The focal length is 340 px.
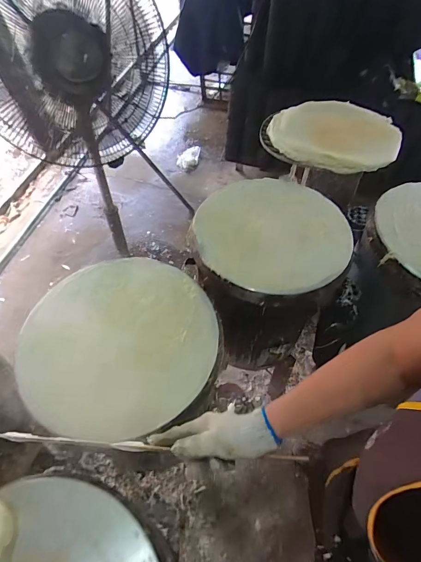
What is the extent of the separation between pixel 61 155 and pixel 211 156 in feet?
3.54

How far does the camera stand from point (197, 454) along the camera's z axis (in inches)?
18.63

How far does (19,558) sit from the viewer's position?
0.48 meters

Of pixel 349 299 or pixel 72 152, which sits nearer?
pixel 349 299

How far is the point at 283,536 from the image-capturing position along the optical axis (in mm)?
1154

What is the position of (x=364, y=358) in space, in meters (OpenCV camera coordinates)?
(0.203, 0.102, 0.453)

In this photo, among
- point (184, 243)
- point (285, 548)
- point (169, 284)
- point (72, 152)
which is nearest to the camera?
point (169, 284)

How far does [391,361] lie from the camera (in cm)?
43.6

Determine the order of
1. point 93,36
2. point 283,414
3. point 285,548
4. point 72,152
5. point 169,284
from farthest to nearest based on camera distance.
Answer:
point 72,152
point 285,548
point 93,36
point 169,284
point 283,414

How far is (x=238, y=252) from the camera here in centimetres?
80.8

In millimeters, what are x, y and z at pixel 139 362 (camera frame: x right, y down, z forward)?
(-135, 154, 654)

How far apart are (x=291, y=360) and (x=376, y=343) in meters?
0.78

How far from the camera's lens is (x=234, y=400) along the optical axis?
4.651 ft

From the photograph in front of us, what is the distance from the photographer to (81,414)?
0.63 m

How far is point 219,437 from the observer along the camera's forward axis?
47.2 cm

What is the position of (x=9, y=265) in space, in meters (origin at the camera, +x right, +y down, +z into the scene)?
(-1.111, -0.085, 1.895)

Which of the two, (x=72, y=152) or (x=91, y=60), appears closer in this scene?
(x=91, y=60)

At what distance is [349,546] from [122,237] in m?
1.26

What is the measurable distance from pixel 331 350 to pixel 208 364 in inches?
24.33

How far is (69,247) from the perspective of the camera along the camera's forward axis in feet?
6.64

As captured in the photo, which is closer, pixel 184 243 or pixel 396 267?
pixel 396 267

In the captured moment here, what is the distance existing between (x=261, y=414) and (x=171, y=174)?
6.991ft

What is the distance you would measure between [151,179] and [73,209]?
21.50 inches
